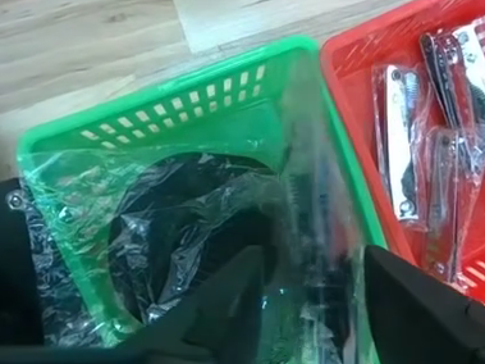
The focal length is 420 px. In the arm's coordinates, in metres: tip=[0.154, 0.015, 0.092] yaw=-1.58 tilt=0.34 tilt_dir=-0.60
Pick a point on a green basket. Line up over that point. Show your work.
Green basket: pixel (152, 126)
Spot straight below the gripper: (261, 215)
Gap right in the picture ≈ -0.049 m
Gap up in the picture ≈ 0.043 m
Picture right, in the arm's axes = (cos(yaw), sin(yaw)) = (cos(-1.58), sin(-1.58)) = (-0.009, -1.000)
Picture up, in the arm's axes = (-sin(yaw), cos(yaw)) = (1.000, -0.009)
Move = gap right × picture right + gap up × picture up = -0.049 × (-0.009, -1.000) + 0.043 × (1.000, -0.009) = (0.043, 0.049) m
Goal = tip + move = (0.154, 0.015) + (0.043, 0.049) = (0.197, 0.064) m
Length of the move = √(0.043² + 0.049²) = 0.065 m
Lined up before the move (within 0.02 m)? 0.065 ≥ 0.02, so no
